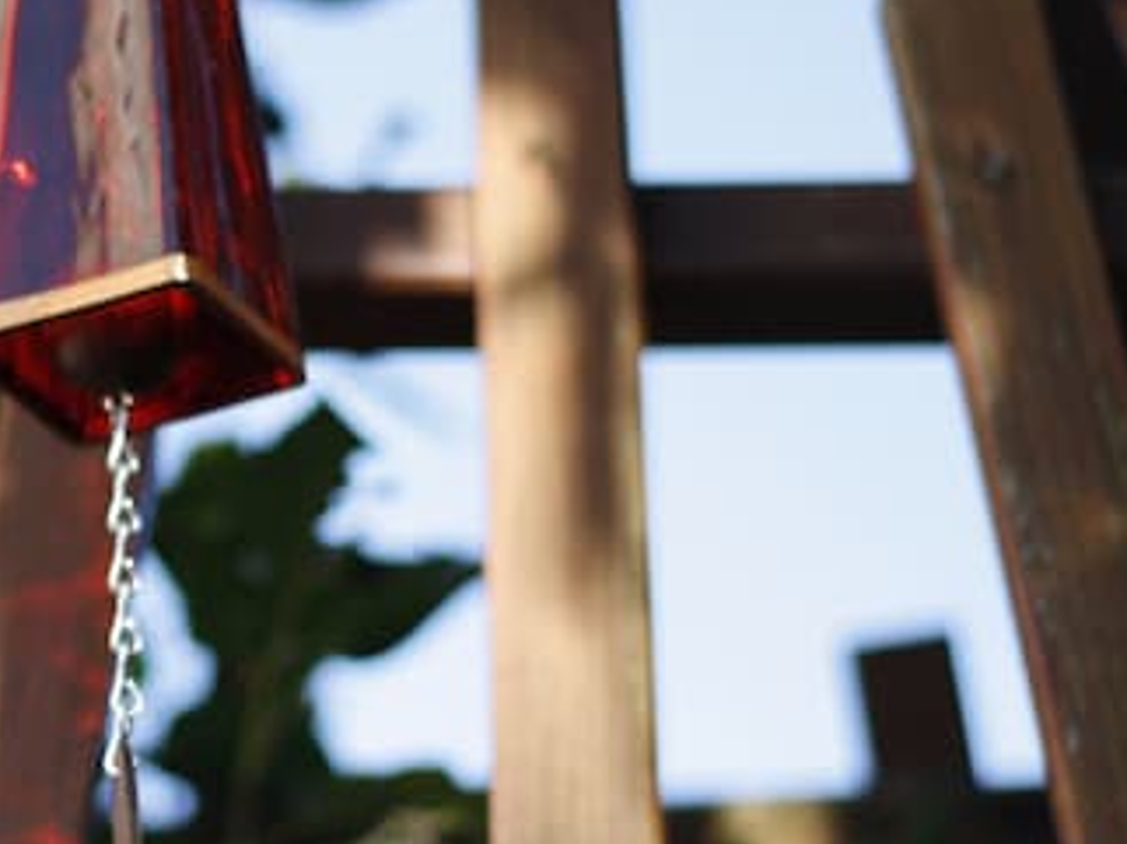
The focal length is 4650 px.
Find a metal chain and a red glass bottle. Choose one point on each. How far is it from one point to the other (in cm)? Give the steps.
Metal chain: pixel (124, 586), depth ≈ 90.1 cm
Red glass bottle: pixel (117, 96), depth ≈ 91.7 cm
Offset in the image plane ≈ 9.6 cm
Depth offset = 91.7 - 90.1 = 1.6 cm
Straight-line distance = √(offset in the image plane² + depth offset²) = √(9.6² + 1.6²) = 9.7 cm
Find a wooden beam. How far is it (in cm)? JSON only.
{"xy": [687, 271], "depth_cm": 109.0}
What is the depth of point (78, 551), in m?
1.07
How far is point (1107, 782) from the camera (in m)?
0.99
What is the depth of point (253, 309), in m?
0.91
